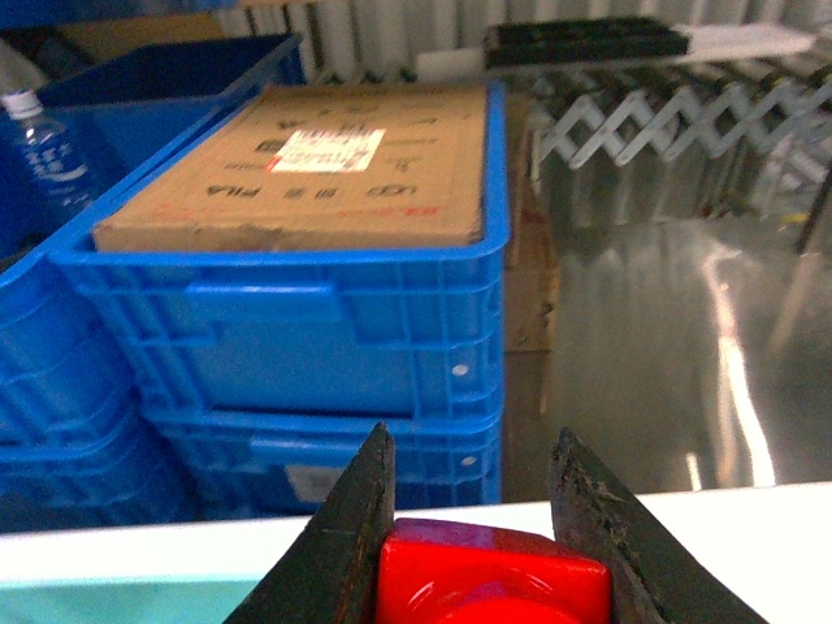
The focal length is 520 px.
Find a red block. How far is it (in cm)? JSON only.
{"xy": [486, 580], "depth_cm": 7.2}
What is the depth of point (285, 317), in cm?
35.3
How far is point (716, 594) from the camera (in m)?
0.063
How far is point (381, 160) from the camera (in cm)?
48.3
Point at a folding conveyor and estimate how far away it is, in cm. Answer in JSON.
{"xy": [650, 122], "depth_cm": 116.3}
